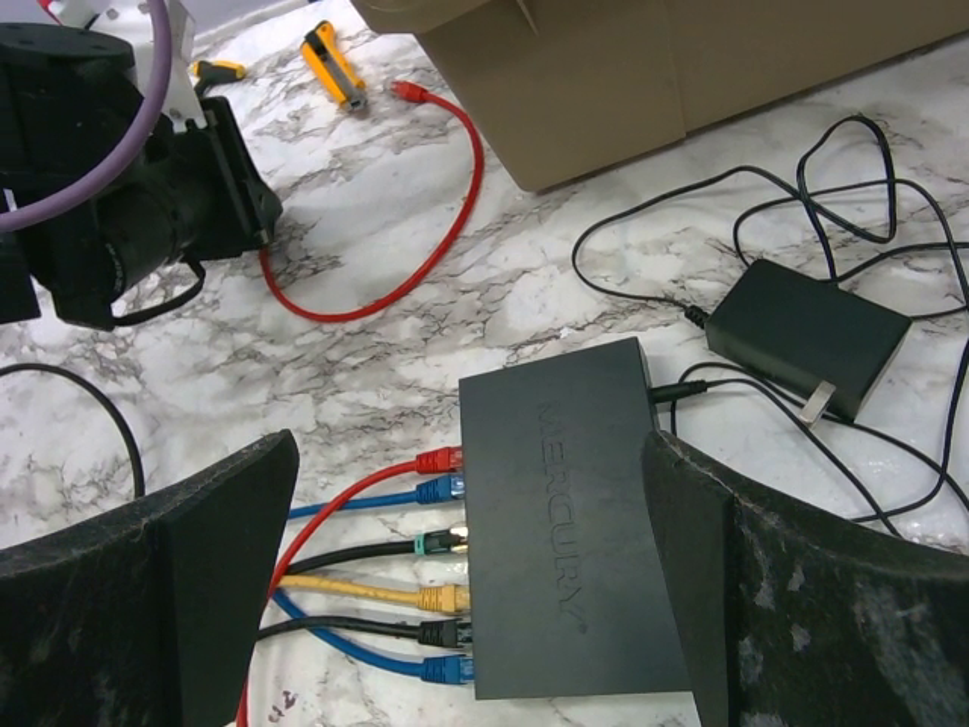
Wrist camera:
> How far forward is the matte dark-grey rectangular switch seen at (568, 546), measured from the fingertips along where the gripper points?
32 millimetres
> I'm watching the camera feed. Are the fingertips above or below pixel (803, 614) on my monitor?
Above
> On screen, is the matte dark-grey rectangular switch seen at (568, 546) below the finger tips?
Yes
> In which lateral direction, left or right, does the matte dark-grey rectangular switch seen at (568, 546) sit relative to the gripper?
Right
